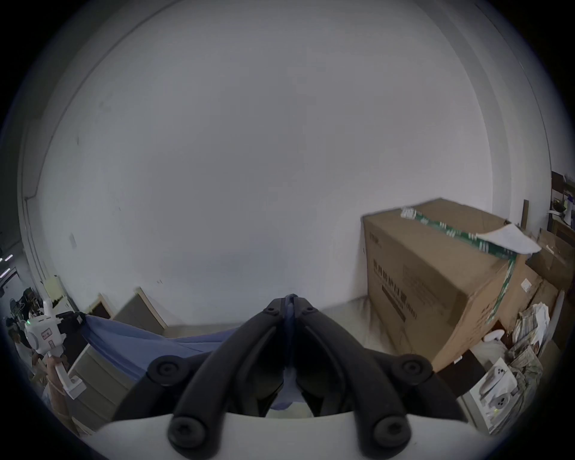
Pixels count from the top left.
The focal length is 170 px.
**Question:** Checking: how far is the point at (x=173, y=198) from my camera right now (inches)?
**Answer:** approximately 28.1 in

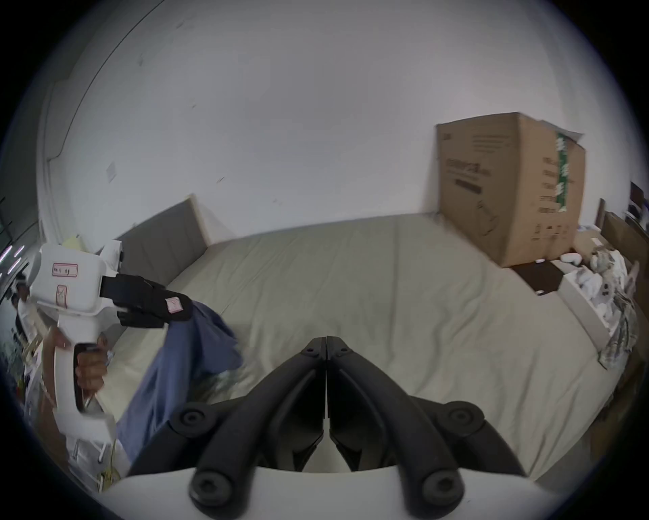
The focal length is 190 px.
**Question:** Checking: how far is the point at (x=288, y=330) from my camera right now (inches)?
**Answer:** approximately 17.3 in

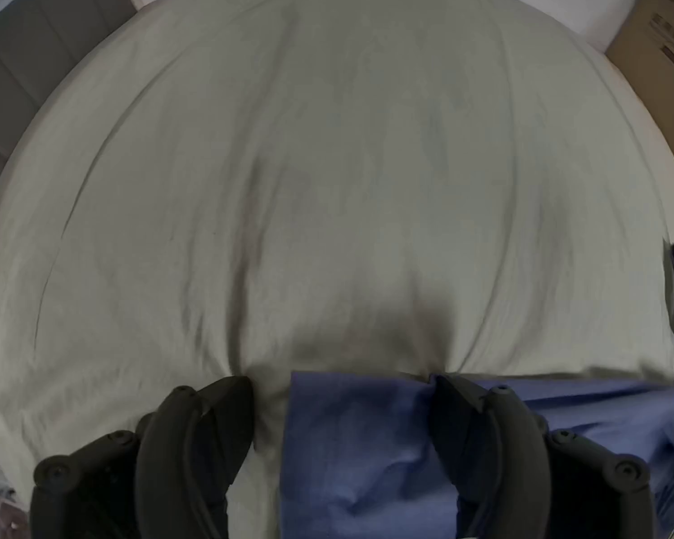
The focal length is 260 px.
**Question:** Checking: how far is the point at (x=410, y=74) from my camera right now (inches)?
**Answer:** approximately 4.9 in

